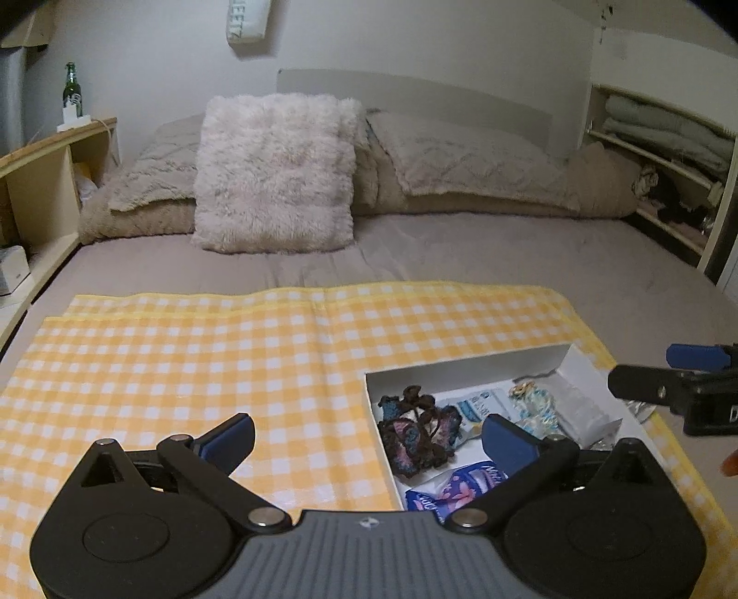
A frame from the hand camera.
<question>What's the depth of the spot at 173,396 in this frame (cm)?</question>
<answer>The spot at 173,396 lies at roughly 37.6 cm from the camera.</answer>
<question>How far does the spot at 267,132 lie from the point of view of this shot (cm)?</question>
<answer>Looking through the camera, the spot at 267,132 is about 59.5 cm away.</answer>
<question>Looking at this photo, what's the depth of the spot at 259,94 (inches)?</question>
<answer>The estimated depth of the spot at 259,94 from the camera is 34.1 in.</answer>
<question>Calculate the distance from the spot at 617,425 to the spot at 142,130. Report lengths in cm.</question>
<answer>The estimated distance from the spot at 142,130 to the spot at 617,425 is 140.1 cm.</answer>
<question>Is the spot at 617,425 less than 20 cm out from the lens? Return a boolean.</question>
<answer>False</answer>
